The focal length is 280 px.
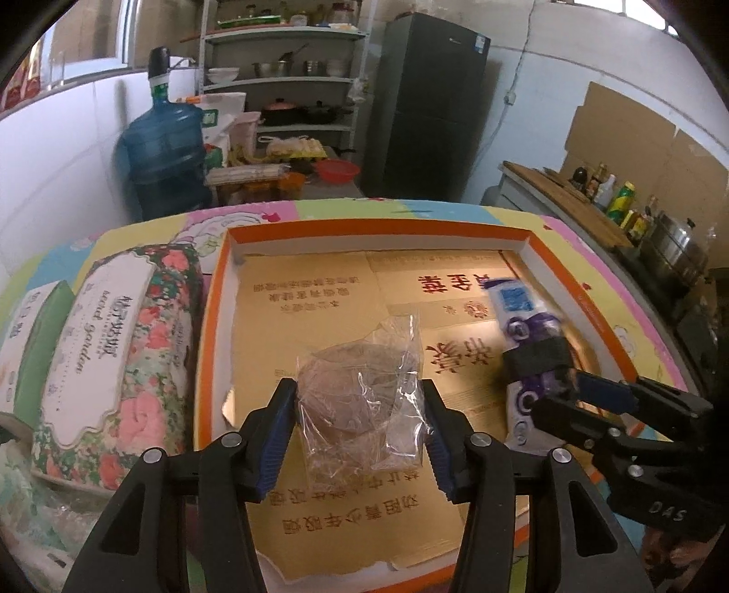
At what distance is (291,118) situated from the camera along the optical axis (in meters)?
1.460

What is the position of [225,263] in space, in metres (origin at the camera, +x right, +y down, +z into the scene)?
(-0.092, -0.033, 0.175)

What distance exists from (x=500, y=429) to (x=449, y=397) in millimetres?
38

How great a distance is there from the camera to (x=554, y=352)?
132 mm

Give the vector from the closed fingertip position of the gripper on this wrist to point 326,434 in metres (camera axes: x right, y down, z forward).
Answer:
(-0.012, 0.011, -0.032)

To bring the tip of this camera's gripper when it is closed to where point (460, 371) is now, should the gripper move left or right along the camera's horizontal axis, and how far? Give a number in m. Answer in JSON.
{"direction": "right", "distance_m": 0.063}

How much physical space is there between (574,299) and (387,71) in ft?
6.384

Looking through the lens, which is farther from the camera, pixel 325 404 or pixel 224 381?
pixel 224 381

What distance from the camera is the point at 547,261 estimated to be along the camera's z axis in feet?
0.789

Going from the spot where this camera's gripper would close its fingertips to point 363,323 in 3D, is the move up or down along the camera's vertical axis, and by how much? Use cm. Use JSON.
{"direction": "up", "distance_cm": 2.7}

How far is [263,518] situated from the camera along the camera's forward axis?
97mm

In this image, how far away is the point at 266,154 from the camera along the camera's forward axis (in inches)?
43.30

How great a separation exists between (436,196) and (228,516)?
2232 mm

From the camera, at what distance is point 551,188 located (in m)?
0.828

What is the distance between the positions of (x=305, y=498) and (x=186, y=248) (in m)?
0.152

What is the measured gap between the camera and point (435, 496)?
11.5cm

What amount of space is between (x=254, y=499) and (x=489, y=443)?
0.070 meters

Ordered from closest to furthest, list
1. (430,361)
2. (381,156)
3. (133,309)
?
(133,309)
(430,361)
(381,156)

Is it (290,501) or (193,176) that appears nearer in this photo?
(290,501)

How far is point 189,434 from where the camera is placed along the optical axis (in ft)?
0.329

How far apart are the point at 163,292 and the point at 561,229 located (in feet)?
1.762

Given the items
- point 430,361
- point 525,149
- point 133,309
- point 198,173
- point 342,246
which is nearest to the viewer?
point 133,309

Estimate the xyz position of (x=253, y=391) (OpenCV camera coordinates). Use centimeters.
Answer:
(-5.8, 4.3, 14.1)

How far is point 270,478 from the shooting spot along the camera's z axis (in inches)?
2.80

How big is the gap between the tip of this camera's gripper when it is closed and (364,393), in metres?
0.029

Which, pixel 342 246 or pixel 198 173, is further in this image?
pixel 198 173

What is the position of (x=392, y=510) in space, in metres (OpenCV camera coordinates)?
(0.016, 0.095, 0.109)
